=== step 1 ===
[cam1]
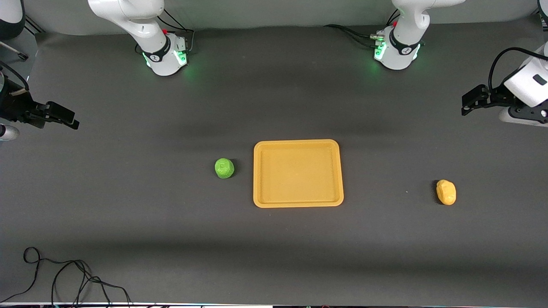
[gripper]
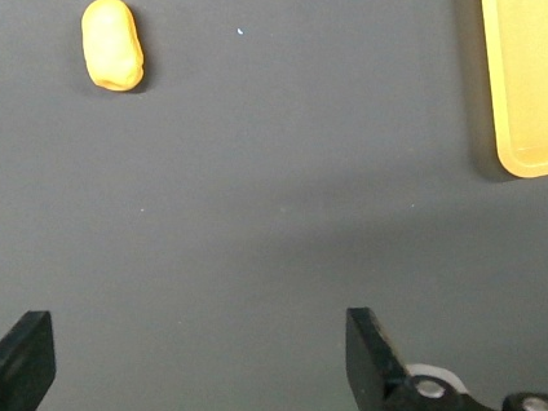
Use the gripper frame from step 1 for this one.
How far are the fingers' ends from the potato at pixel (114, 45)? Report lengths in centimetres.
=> 38 centimetres.
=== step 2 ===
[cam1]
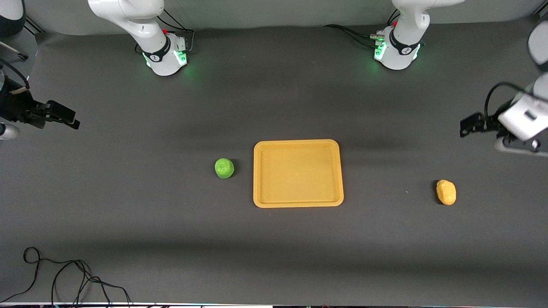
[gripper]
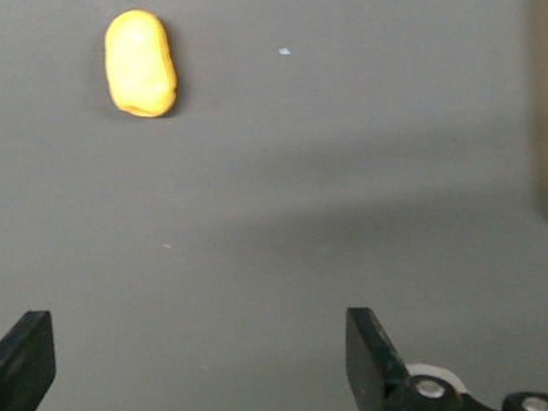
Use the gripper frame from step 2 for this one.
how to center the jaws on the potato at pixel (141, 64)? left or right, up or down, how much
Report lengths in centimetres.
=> Left by 7 centimetres; up by 11 centimetres.
